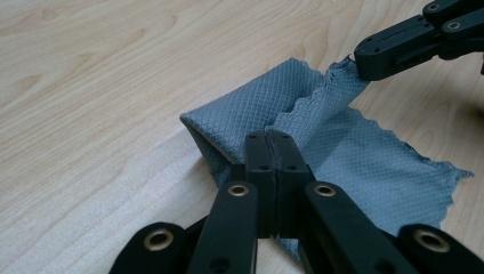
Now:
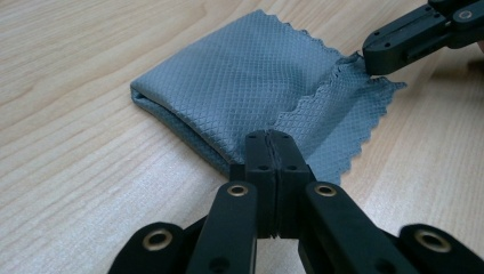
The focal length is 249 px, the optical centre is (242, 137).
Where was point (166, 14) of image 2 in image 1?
[233, 79]
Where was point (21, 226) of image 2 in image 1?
out of view
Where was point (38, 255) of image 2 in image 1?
out of view
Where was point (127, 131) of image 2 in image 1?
hidden
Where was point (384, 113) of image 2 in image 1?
[450, 202]
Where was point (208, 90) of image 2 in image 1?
hidden
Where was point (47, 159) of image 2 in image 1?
hidden
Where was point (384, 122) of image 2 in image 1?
[450, 213]
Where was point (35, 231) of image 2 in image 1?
out of view
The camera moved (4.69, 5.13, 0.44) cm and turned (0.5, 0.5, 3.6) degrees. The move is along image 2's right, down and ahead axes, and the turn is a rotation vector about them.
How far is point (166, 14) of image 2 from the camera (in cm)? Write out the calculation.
Same point in image 1: (233, 79)
Lens distortion: small
Corrected for the turn = (233, 79) rotated by (-0.5, -0.5, -3.6) degrees = (227, 82)
Shift in y = 82 − 14 = 68 px
Pixels from centre = 82 − 137 = -55 px
Depth = (focal length × move down − pixels from centre × move ahead) / shift = (249 × 5.13 − (-55) × 0.44) / 68 = (1277.37 − (-24.2)) / 68 = 1301.57 / 68 = 19.1 cm
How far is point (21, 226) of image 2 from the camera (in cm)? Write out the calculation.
Same point in image 1: out of view, so can't triangulate
Depth by eye ≈ 9.9 cm
